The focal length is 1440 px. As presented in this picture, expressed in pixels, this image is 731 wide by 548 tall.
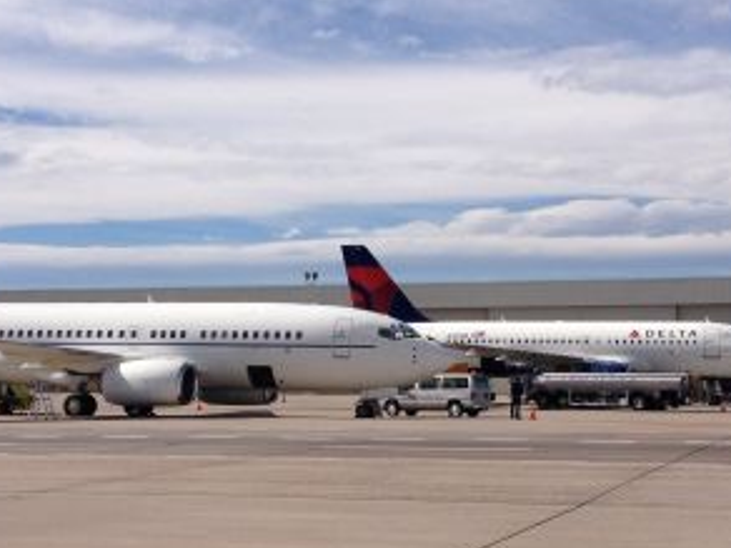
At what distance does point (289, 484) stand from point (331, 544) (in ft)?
21.8

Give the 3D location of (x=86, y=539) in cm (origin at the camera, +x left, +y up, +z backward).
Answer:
(275, -262, -1415)

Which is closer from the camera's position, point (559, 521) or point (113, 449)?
point (559, 521)

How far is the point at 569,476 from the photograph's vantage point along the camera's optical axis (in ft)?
71.3

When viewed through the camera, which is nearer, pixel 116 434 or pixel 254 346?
pixel 116 434

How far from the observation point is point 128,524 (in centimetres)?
1544

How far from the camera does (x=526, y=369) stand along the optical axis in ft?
231

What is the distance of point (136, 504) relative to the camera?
17612 mm

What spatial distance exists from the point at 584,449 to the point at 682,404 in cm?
3673

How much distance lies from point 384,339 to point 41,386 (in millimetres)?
13668

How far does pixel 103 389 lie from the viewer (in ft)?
160

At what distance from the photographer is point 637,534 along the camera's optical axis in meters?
14.4

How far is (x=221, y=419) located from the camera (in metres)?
47.1

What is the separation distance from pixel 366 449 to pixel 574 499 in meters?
11.0

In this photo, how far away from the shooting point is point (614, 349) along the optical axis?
67364 mm

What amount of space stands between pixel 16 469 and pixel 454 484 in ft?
25.0

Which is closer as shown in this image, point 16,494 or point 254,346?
point 16,494

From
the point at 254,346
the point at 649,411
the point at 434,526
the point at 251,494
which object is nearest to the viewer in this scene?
the point at 434,526

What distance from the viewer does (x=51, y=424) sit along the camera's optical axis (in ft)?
146

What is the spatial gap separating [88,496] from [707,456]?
1243 cm

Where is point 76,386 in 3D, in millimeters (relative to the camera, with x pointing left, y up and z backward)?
(10196, -3985, -50734)

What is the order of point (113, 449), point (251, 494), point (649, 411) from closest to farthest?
point (251, 494) < point (113, 449) < point (649, 411)

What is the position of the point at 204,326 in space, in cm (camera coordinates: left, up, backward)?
(567, -186, -5058)
